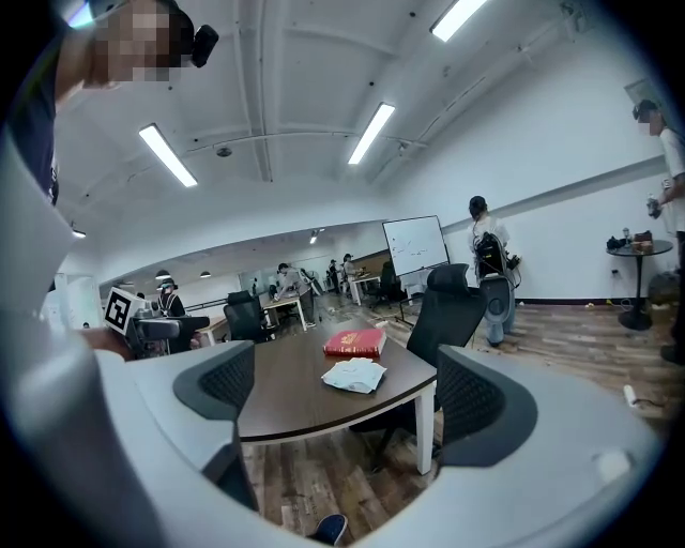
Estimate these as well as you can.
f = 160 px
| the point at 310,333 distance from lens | 109.5 centimetres |
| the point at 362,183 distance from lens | 398.4 centimetres |
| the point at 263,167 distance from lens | 283.3 centimetres |
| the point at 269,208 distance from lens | 326.7 centimetres |
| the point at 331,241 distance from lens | 514.5 centimetres |
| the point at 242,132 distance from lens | 191.1 centimetres |
